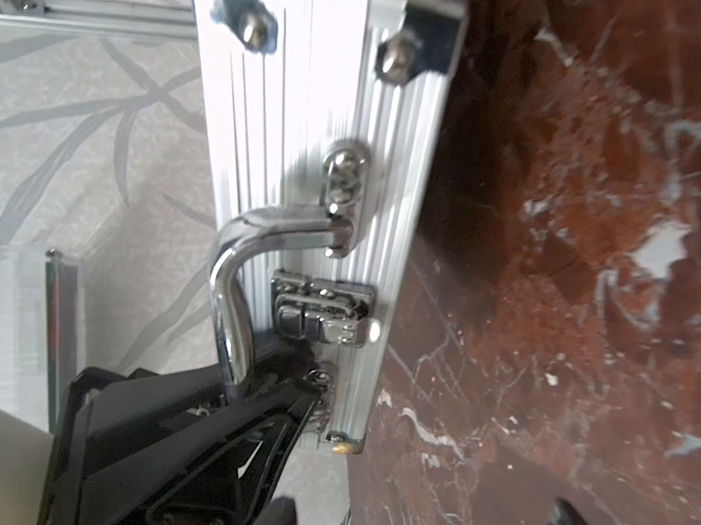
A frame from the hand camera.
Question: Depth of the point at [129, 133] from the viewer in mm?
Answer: Approximately 700 mm.

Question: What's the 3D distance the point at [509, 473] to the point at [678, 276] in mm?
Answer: Approximately 146 mm.

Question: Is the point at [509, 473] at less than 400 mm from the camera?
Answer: Yep.

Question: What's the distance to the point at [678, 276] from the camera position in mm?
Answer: Approximately 127 mm.

